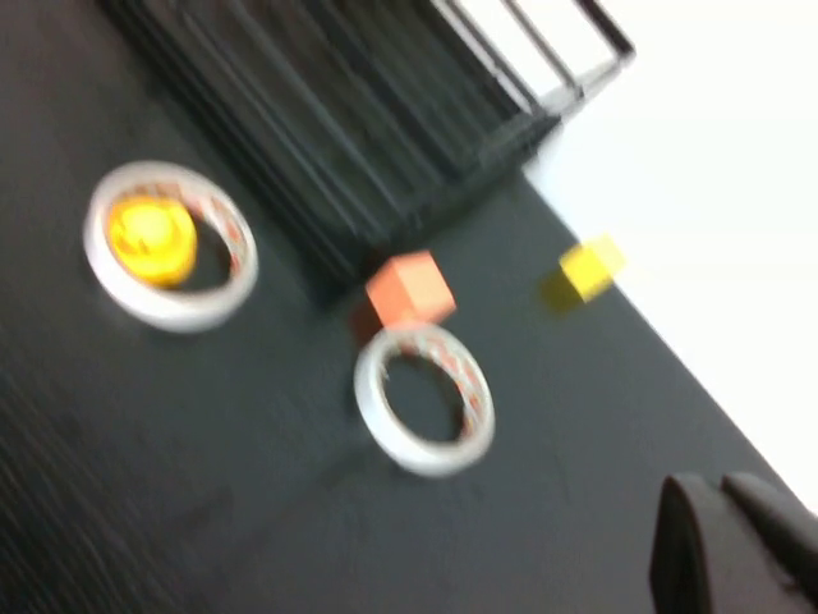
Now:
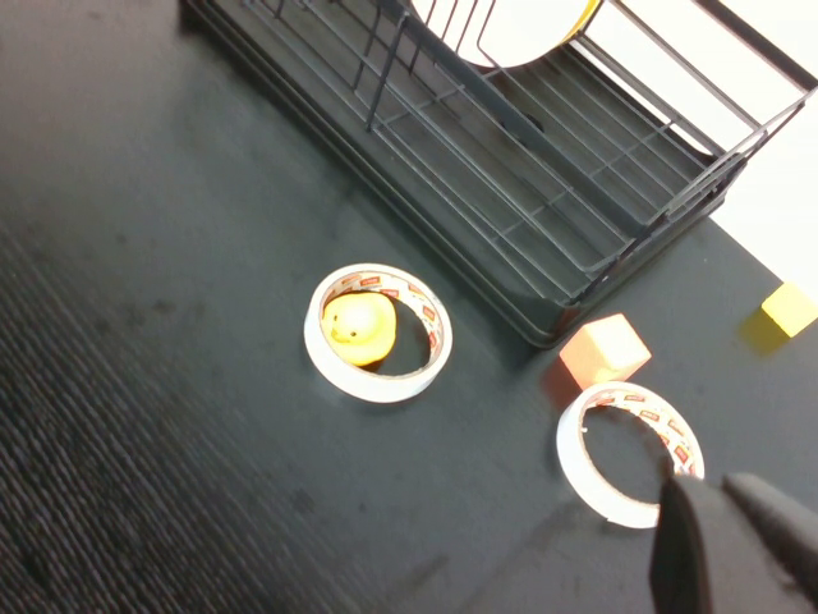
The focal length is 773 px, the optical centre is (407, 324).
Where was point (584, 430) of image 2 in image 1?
[385, 371]
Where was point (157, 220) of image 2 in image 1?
out of view
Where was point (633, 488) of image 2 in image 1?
[427, 433]
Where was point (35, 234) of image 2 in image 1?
out of view
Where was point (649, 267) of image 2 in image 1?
[463, 215]
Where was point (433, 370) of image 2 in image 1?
[233, 295]
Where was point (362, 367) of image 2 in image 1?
[151, 283]
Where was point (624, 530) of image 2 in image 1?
[416, 474]
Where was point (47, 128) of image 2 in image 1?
out of view
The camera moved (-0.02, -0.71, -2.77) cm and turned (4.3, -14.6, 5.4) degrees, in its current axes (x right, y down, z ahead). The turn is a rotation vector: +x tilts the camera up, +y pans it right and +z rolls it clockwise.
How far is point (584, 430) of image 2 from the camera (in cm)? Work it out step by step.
Match in image 1: (385, 371)
Lens distortion: small
With the camera's turn undone = (385, 371) rotated by (-4.3, 14.6, -5.4) degrees = (593, 424)
Parallax in x = 593 − 584 = 9 px, too small to triangulate
Estimated depth ≈ 51.0 cm
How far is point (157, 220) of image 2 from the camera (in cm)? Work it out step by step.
Match in image 1: out of view, so can't triangulate
Estimated depth ≈ 49.5 cm
